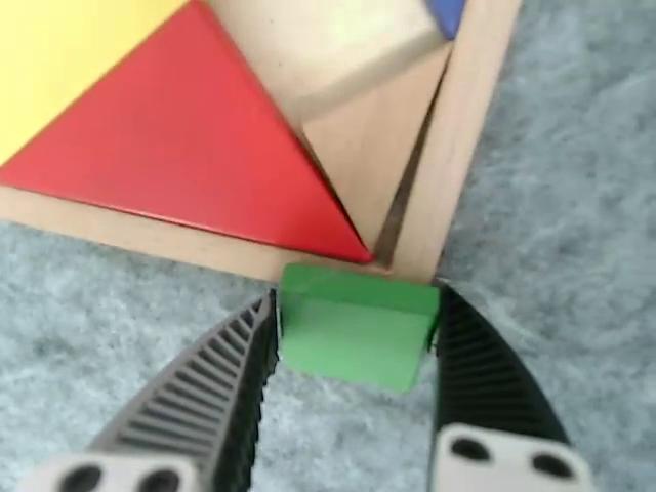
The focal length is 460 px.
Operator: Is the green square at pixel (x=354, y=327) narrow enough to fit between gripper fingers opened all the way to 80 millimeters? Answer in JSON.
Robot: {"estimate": true}
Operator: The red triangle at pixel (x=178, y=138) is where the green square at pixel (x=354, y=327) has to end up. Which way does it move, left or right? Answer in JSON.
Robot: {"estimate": "left"}
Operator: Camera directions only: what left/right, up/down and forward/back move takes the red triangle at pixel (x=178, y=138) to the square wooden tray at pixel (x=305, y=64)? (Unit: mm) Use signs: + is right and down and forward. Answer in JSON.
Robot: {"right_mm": 28, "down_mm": -15, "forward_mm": -4}
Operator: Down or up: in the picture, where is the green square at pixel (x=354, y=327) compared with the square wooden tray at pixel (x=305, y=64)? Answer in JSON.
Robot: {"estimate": "down"}
